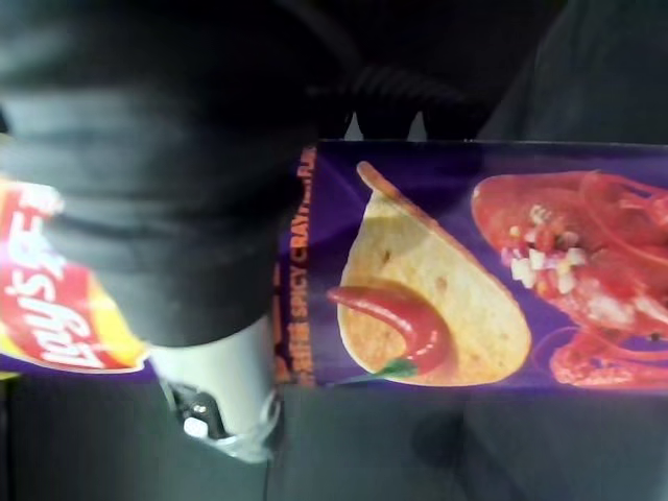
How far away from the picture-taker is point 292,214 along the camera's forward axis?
62 mm

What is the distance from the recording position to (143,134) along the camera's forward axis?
4.3cm

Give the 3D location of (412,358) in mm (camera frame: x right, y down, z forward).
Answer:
(22, 24, 78)

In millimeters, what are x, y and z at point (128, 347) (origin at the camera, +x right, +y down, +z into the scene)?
(-48, 21, 77)

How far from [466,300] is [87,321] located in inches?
3.54

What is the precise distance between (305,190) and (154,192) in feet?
0.111

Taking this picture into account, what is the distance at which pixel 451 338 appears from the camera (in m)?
0.077

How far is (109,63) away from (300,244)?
0.045m

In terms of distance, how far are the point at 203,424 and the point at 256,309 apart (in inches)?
1.17

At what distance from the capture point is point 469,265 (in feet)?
0.241

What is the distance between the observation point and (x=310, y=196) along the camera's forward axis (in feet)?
0.242

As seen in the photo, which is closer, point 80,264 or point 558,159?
point 80,264

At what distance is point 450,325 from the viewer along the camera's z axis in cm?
7.6

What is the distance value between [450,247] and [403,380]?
0.116 feet

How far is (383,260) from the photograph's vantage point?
2.90 inches

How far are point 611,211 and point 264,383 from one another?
0.088m

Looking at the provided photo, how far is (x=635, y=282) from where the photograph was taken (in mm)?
70

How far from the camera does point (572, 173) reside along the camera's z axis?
74 mm

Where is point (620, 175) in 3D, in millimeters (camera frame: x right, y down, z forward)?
(69, -20, 73)

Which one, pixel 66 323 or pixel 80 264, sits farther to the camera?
pixel 66 323
